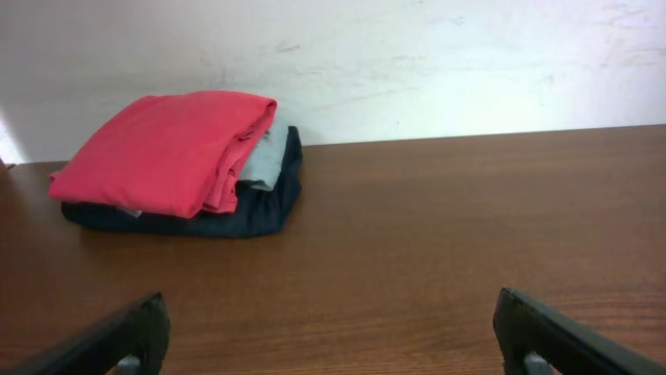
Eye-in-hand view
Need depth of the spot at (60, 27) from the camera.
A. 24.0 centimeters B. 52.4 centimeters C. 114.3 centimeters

B

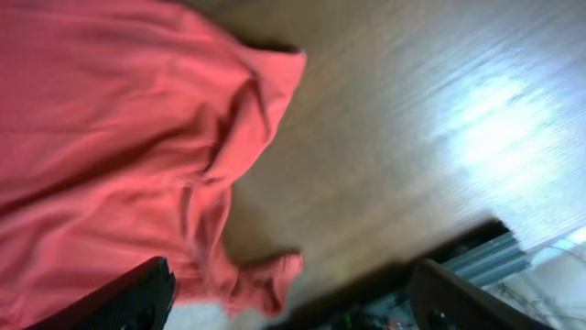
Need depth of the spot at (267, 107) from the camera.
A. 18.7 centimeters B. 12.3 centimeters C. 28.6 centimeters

C

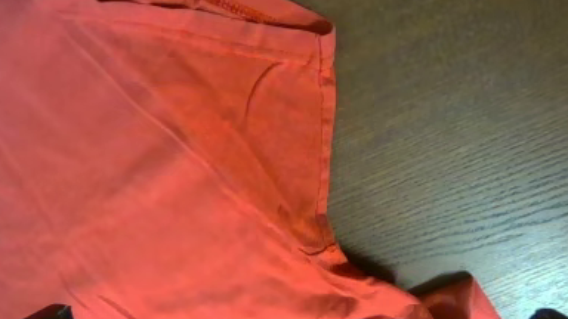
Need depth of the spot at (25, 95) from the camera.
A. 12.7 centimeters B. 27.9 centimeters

B

